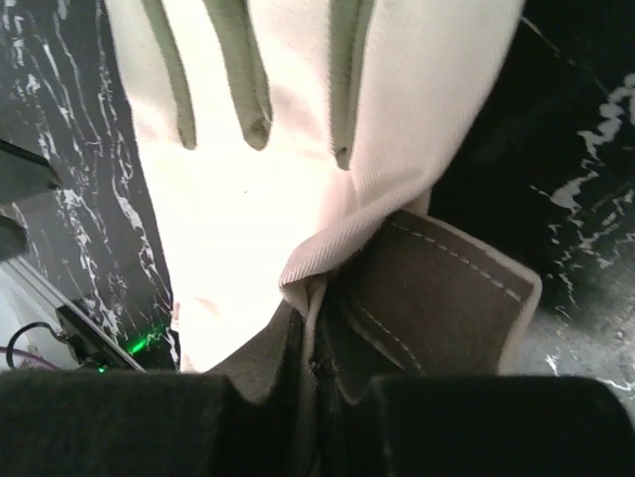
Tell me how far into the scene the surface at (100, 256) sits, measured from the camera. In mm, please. 318 mm
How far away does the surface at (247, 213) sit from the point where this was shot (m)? 0.163 m
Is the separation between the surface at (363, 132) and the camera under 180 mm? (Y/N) Y
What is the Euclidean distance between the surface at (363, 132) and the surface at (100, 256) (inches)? 10.8 in
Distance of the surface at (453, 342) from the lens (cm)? 12.1 cm
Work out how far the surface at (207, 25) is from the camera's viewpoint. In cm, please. 13.1 cm
